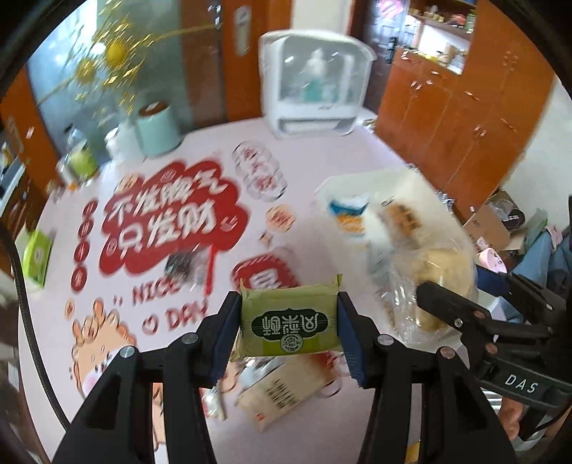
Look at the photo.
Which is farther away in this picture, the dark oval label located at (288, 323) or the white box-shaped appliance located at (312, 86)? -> the white box-shaped appliance
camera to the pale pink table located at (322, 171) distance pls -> That's 47.7 cm.
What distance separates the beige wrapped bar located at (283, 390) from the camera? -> Roughly 23.1 cm from the viewpoint.
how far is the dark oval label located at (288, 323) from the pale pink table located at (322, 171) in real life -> 43.1 cm or so.
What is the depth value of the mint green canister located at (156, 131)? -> The camera is 43.3 cm from the mint green canister located at (156, 131).
